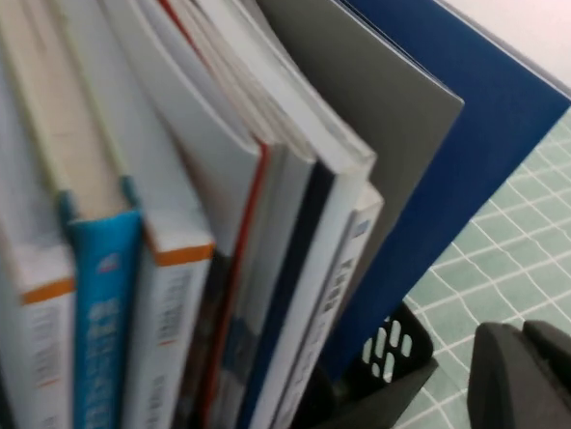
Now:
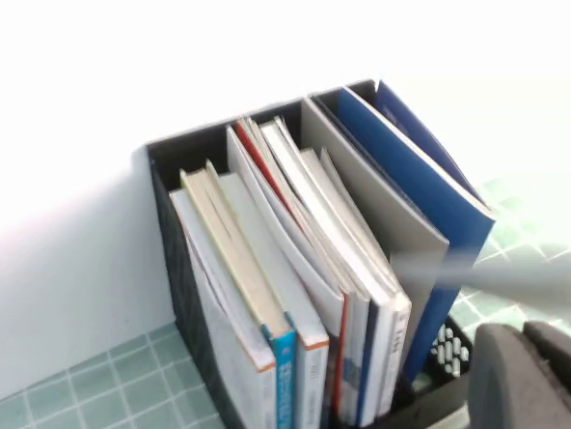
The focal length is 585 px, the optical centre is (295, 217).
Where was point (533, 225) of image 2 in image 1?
hidden
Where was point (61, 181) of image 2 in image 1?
out of view
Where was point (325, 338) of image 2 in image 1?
[206, 241]
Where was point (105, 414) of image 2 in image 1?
out of view
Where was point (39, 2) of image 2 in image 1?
out of view
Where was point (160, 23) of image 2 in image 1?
out of view
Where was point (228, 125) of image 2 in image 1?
out of view
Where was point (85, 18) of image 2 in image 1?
out of view
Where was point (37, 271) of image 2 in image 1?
out of view
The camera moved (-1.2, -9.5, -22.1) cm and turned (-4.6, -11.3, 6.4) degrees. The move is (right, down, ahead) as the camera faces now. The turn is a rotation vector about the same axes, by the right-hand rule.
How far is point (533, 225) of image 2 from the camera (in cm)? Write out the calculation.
In image 1: hidden, so can't triangulate
Estimated depth ~ 87.7 cm
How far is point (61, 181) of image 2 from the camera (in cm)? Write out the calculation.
In image 1: out of view, so can't triangulate
Estimated depth ~ 52.4 cm
